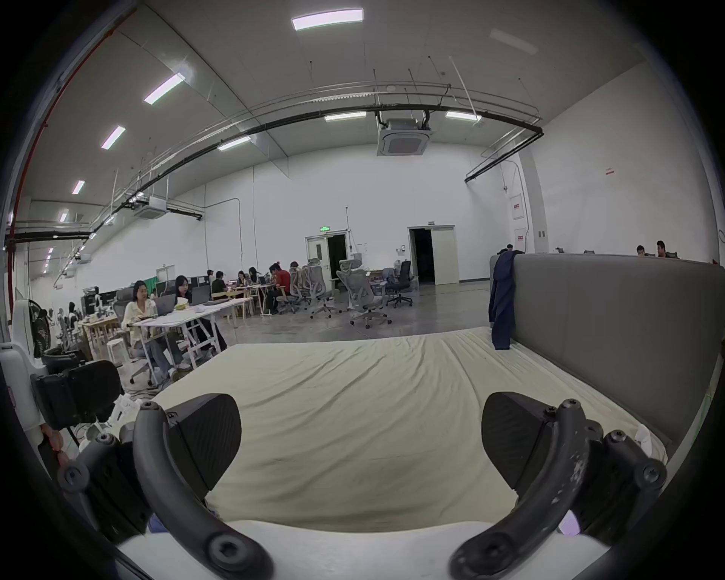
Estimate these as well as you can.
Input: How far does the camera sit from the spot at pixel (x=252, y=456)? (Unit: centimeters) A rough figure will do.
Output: about 46 cm
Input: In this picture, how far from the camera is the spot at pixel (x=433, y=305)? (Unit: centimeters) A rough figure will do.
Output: about 445 cm
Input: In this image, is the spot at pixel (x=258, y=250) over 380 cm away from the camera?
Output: yes
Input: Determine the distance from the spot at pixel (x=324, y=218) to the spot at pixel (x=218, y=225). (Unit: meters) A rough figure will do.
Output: about 4.59 m
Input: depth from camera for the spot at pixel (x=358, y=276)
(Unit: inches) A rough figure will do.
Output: about 122 in
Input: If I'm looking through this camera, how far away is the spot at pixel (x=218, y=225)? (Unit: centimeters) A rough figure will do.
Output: about 722 cm
